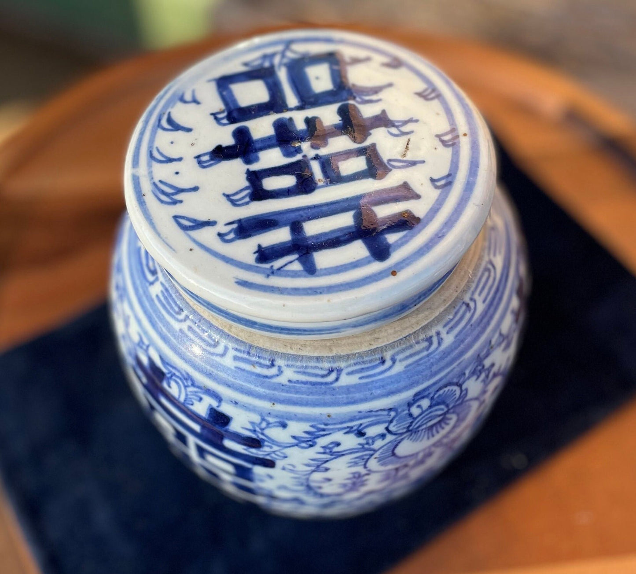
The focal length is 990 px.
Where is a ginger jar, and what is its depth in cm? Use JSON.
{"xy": [316, 270], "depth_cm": 28.1}
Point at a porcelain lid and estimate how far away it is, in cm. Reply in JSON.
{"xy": [310, 182], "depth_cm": 29.7}
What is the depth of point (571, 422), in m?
0.41
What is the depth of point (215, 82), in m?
0.32
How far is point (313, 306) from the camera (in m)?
0.27
